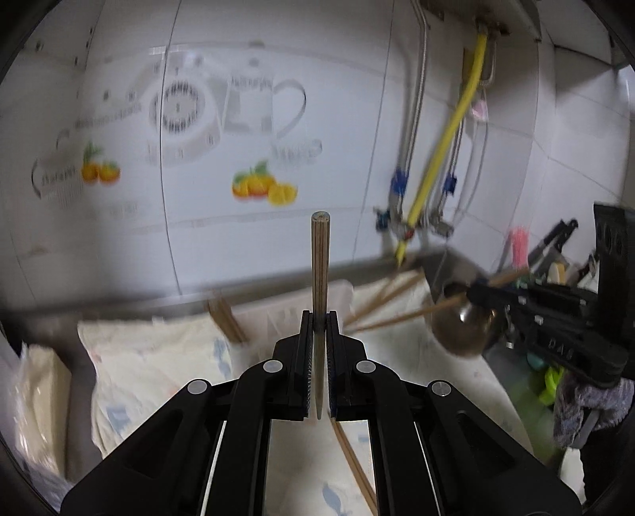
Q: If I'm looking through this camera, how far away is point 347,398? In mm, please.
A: 68mm.
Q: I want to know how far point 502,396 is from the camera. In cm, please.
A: 32.7cm.
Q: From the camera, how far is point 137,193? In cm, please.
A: 25.0cm.
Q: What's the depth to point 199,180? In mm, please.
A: 288mm.
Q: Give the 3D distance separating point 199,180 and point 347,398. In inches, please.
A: 12.3in.
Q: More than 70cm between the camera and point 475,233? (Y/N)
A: N.
